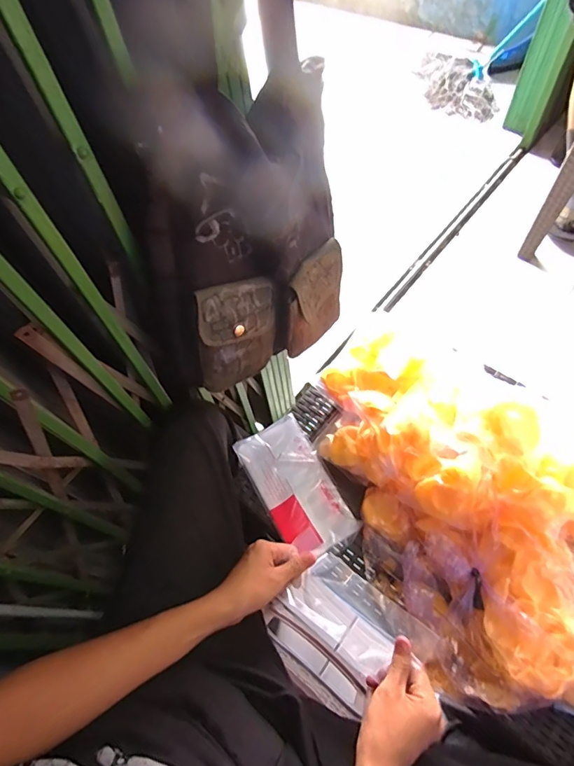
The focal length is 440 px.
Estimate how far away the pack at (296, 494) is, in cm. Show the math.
Edges: (262, 430), (331, 548)
Real size: about 21.0 cm
Apparent size = sqrt((331 - 262)^2 + (548 - 430)^2) = 137 px
Distance = focal length * real size / apparent size = 440 * 21.0 / 137 = 67.4 cm
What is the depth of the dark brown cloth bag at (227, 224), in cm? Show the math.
Edges: (195, 84), (223, 392)
Real size: about 37.4 cm
Apparent size = sqrt((223 - 195)^2 + (392 - 84)^2) = 309 px
Distance = focal length * real size / apparent size = 440 * 37.4 / 309 = 53.3 cm
